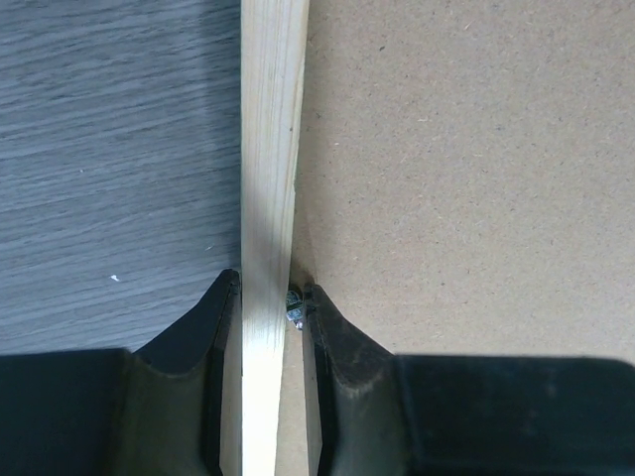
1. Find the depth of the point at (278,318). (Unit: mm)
160
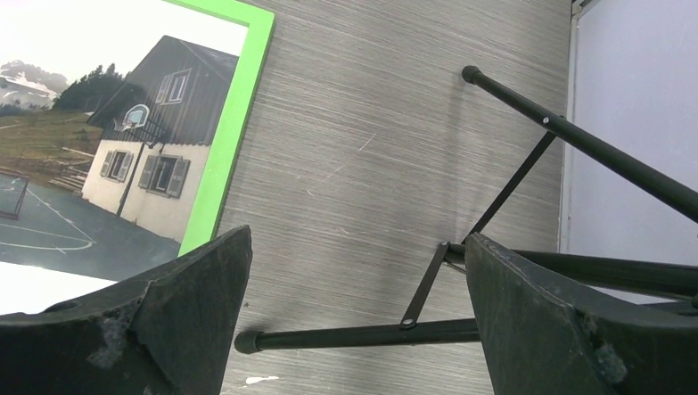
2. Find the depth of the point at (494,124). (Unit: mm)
440
